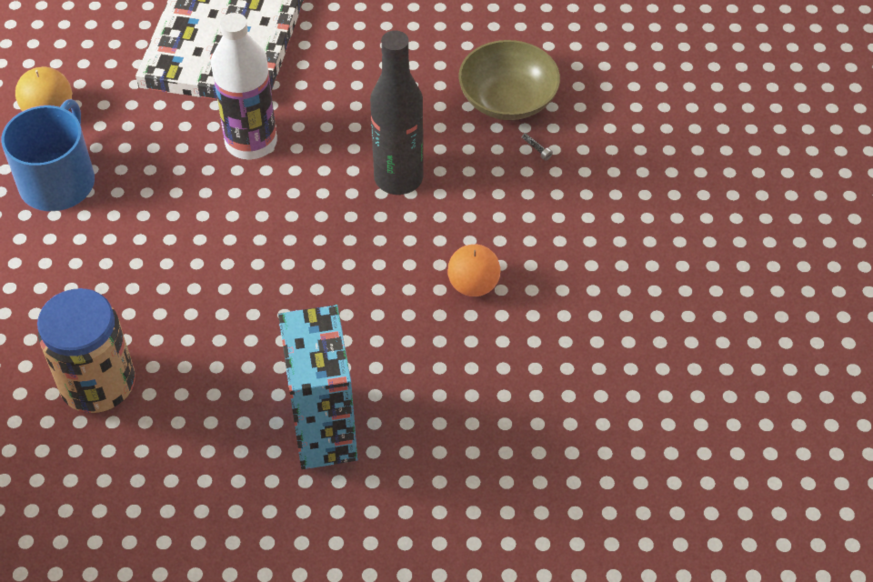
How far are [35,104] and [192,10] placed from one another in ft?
0.83

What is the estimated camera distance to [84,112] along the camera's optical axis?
184.1 centimetres

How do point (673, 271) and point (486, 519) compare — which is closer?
point (486, 519)

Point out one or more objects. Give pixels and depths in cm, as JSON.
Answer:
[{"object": "bolt", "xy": [538, 147], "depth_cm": 179.7}, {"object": "bottle", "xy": [396, 120], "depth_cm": 165.7}]

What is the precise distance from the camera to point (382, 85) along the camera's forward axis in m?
1.64

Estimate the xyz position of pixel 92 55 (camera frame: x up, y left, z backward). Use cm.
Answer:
(30.6, 44.6, -189.8)

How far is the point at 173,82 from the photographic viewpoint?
6.045ft

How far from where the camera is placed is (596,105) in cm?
185.1

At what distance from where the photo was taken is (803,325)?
1.66m

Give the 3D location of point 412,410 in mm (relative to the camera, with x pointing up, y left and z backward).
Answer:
(-130, 26, -1595)

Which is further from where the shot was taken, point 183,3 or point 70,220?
point 183,3

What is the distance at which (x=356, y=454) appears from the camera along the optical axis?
60.89 inches

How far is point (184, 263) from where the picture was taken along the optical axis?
1707 millimetres

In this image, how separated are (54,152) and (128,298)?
24.4 cm

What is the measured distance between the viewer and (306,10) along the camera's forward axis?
194.6 centimetres

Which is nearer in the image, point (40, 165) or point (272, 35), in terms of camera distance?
point (40, 165)

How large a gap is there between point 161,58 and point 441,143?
0.38 meters

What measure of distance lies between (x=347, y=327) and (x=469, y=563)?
1.040 ft
